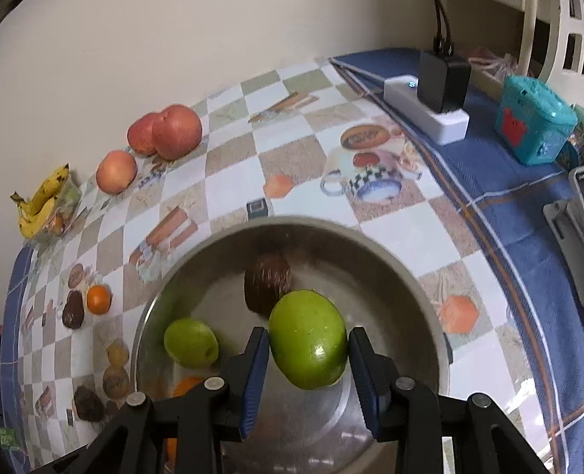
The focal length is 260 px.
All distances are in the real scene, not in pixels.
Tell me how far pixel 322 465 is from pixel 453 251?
0.19m

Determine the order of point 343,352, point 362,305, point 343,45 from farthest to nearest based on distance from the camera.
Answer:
point 343,45 > point 362,305 > point 343,352

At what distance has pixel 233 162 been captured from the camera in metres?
0.29

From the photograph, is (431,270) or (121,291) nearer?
(431,270)

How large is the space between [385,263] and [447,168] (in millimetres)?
132

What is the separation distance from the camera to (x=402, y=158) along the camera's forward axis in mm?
231

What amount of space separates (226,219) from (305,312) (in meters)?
0.17

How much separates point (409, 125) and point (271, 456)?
1.154 feet

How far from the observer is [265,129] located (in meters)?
0.31

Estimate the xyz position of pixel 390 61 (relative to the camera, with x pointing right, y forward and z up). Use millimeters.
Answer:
(167, 367, 320)

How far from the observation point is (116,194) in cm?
35.9

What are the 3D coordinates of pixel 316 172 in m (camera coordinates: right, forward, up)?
(0.024, 0.251, 0.063)

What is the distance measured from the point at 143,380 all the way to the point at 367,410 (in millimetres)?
188

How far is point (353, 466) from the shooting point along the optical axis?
0.12 meters

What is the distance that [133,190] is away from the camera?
347 mm

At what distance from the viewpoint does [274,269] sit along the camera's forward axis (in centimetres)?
18.4

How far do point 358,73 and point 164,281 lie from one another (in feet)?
1.30

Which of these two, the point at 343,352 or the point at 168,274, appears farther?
the point at 168,274

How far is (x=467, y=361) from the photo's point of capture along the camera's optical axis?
0.14m

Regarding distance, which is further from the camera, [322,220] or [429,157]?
[429,157]

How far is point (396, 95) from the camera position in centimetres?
27.3

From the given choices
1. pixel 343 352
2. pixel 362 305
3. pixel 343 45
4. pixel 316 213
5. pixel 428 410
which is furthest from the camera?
pixel 343 45

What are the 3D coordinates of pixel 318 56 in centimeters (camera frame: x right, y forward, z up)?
(4.4, 41.0, 34.4)
